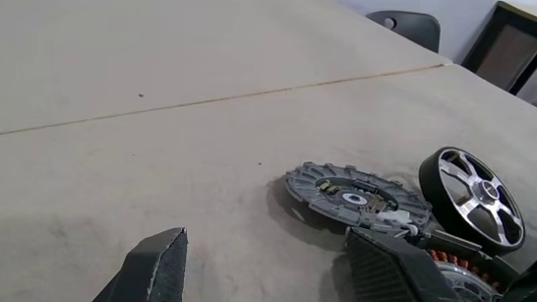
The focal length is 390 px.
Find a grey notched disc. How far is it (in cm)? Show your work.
Pixel: (356, 198)
Endpoints: (287, 173), (427, 223)
Size in pixels = √((427 - 287)² + (223 - 173)²) = 149 px
Actual size ≈ 8.4 cm
Depth = focal length · actual size / size in pixels = 390 · 8.4 / 149 = 22.0 cm
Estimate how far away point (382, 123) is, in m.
0.36
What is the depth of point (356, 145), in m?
0.31
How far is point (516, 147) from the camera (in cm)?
40.6
